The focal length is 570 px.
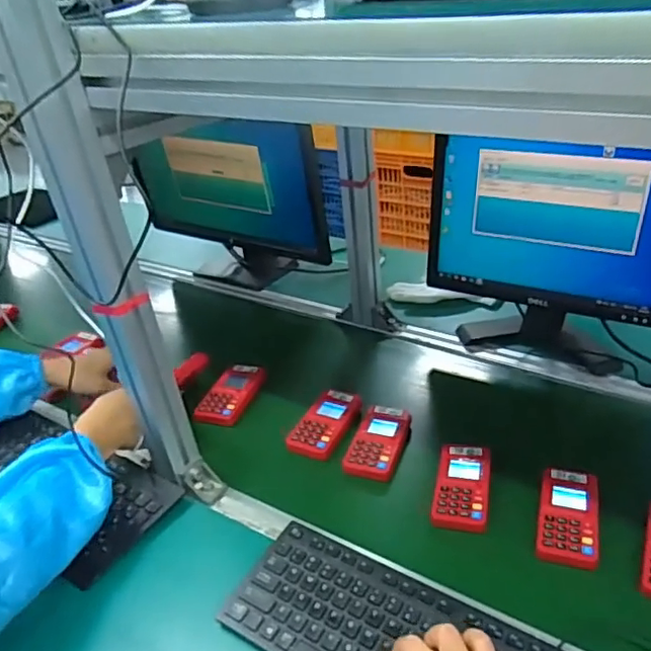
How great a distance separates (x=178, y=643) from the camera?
20.62 inches

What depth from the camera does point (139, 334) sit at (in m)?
0.609

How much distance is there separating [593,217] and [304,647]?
0.649 m

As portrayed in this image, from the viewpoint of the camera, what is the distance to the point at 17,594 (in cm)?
52.3

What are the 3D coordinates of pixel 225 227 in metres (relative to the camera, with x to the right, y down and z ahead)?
(-0.198, -0.196, 1.198)

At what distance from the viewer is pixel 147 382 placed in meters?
0.633

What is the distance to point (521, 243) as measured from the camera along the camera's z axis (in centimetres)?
84.0

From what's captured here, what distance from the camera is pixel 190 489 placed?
68.7 cm

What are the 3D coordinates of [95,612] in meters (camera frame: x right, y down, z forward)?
(-0.226, 0.285, 0.567)

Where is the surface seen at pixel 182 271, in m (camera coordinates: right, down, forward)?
(-0.295, -0.109, 1.241)

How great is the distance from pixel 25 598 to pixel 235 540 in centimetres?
20.0

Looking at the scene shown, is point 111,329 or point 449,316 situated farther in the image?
point 449,316

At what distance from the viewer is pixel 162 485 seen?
0.694 m

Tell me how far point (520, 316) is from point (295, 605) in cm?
59.9

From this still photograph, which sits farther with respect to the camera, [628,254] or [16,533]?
[628,254]

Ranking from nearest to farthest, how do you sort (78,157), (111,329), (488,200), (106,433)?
(78,157), (111,329), (106,433), (488,200)

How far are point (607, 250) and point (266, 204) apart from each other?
0.604 metres

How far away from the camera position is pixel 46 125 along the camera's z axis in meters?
0.498

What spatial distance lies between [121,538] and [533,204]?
68.7 centimetres

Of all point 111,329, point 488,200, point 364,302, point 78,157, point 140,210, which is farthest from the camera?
point 140,210

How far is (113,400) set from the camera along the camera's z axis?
703 mm

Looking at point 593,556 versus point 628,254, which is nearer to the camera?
point 593,556

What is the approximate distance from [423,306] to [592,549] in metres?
0.573
